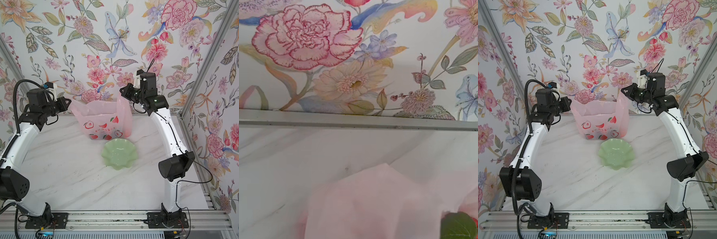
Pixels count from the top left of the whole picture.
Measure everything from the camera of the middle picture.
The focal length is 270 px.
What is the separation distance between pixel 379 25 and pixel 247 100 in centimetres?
26.5

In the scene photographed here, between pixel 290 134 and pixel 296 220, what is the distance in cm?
13.8

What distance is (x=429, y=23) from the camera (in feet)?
1.450

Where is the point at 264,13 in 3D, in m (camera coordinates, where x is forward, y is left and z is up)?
(0.377, 0.125, 0.137)

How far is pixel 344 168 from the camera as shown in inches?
20.48

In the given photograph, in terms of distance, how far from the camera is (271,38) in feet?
1.359

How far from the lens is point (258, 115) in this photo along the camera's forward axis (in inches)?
20.61

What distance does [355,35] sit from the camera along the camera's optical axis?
1.438 feet

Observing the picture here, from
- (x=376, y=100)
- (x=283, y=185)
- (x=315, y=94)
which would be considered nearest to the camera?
(x=283, y=185)

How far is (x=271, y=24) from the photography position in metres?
0.394

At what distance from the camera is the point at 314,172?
49.7 centimetres

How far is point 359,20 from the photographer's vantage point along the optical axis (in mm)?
414

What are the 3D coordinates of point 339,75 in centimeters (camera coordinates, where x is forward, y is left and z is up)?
(50.9, 3.3, 7.8)

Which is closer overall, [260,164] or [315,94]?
[260,164]

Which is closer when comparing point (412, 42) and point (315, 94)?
point (412, 42)

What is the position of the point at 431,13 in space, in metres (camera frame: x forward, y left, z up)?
(0.424, -0.122, 0.166)

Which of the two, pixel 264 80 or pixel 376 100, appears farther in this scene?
pixel 376 100

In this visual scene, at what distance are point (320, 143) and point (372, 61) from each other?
6.72 inches

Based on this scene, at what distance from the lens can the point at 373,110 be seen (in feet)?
2.035

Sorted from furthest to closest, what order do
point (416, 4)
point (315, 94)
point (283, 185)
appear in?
point (315, 94) > point (283, 185) > point (416, 4)

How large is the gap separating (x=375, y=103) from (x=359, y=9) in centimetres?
24.2

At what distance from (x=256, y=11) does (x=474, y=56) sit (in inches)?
16.48

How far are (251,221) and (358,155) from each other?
20.0 centimetres
